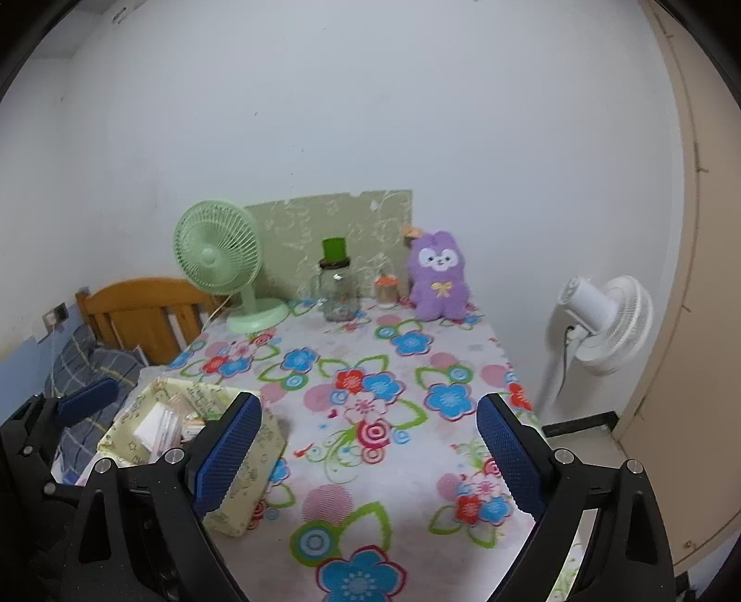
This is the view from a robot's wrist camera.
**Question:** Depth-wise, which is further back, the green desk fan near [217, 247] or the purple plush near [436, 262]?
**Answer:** the purple plush

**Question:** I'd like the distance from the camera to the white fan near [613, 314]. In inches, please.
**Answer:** 20.8 inches

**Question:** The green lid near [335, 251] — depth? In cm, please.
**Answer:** 60.4 centimetres

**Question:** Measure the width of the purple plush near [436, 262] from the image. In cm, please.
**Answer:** 12.1 centimetres

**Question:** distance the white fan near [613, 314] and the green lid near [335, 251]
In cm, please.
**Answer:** 71.4 centimetres

